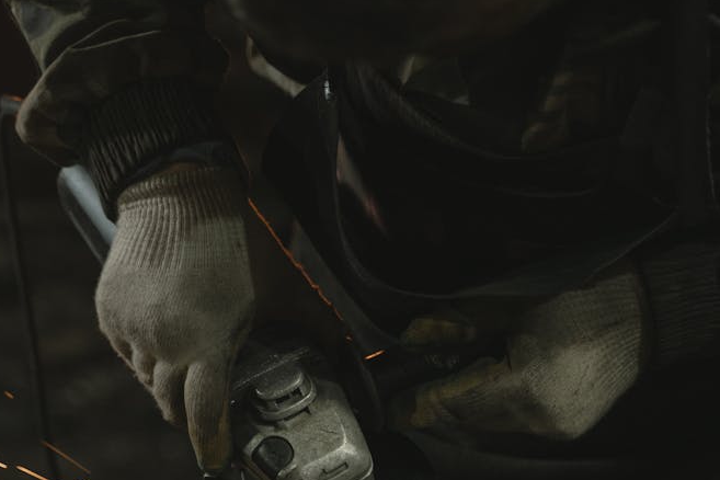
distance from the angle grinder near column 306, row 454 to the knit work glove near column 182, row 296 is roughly 0.14 metres
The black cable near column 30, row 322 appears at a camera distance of 1.69 metres.
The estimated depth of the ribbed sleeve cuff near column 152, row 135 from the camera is 1.34 metres.
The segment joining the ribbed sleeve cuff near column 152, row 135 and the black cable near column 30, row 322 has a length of 0.38 metres.
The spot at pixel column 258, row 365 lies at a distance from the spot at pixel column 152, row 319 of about 0.08 metres.
